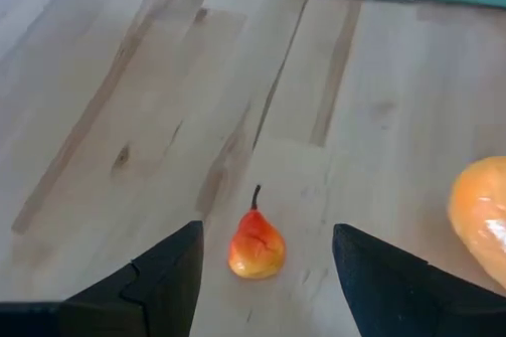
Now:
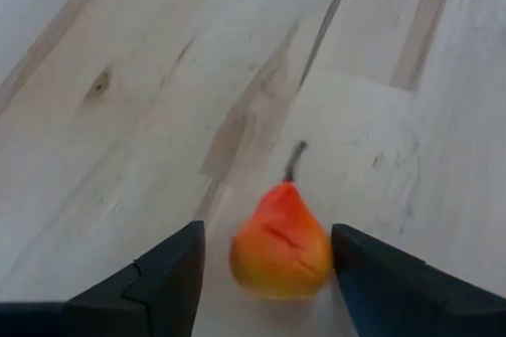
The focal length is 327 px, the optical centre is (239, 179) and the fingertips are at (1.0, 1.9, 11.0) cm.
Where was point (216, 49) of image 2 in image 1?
[198, 127]
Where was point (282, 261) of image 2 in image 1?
[259, 253]
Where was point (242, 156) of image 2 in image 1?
[220, 197]
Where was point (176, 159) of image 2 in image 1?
[178, 202]
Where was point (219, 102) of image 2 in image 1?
[203, 162]
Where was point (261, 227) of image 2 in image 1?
[246, 234]
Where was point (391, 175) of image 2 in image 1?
[312, 201]
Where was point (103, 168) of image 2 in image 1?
[130, 213]
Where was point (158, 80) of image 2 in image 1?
[162, 151]
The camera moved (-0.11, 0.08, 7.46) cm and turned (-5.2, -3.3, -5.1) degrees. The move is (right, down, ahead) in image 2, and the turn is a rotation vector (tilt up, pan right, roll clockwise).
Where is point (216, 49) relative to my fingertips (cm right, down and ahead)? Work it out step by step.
Match in image 1: (198, 127)
Lens distortion: small
Corrected for the turn = (198, 127) rotated by (5.2, 3.3, 5.1) degrees = (223, 94)
Shift in y = 94 - 49 = 45 px
Pixels from centre = 94 - 179 = -85 px
Depth = (focal length * move down - pixels from centre * move ahead) / shift = (327 * 0.08 - (-85) * 7.46) / 45 = (26.16 - (-634.1)) / 45 = 660.26 / 45 = 14.7 cm
Right of the camera = (x - centre x) * depth / focal length = (216 - 239) * 14.7 / 327 = -1.0 cm
Down from the camera = (y - centre y) * depth / focal length = (49 - 179) * 14.7 / 327 = -5.8 cm
From the fingertips = (right, down, depth) - fingertips = (-1.0, -5.8, 14.7) - (1.0, 1.9, 11.0) = (-2.0, -7.7, 3.7) cm
Between the fingers? no
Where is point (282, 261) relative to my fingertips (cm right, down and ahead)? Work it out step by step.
Match in image 1: (259, 253)
Lens distortion: small
Corrected for the turn = (259, 253) rotated by (5.2, 3.3, 5.1) degrees = (272, 225)
Shift in y = 225 - 261 = -36 px
Pixels from centre = 225 - 179 = 46 px
Depth = (focal length * move down - pixels from centre * move ahead) / shift = (327 * 0.08 - 46 * 7.46) / (-36) = (26.16 - 343.16) / (-36) = -317 / (-36) = 8.8 cm
Right of the camera = (x - centre x) * depth / focal length = (282 - 239) * 8.8 / 327 = 1.2 cm
Down from the camera = (y - centre y) * depth / focal length = (261 - 179) * 8.8 / 327 = 2.2 cm
From the fingertips = (right, down, depth) - fingertips = (1.2, 2.2, 8.8) - (1.0, 1.9, 11.0) = (0.2, 0.3, -2.2) cm
Between the fingers? yes
